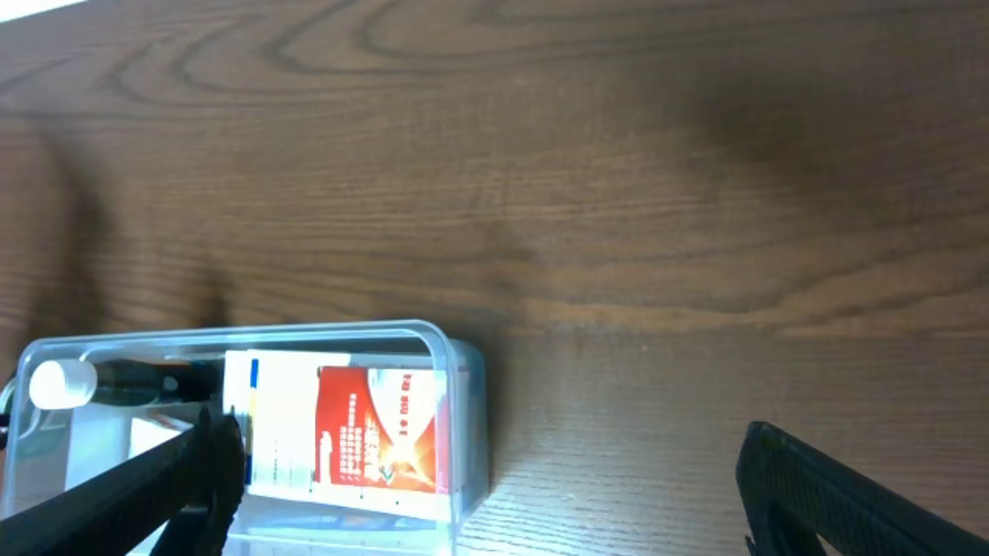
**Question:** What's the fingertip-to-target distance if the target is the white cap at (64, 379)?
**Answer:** 0.333 m

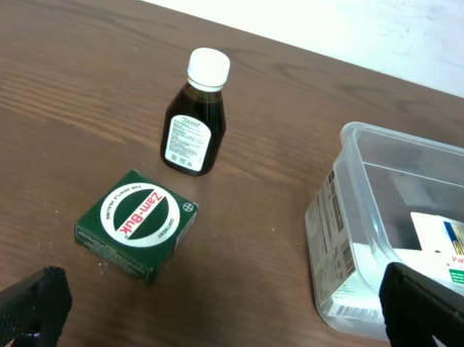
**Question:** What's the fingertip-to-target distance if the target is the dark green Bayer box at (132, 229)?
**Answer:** 0.146 m

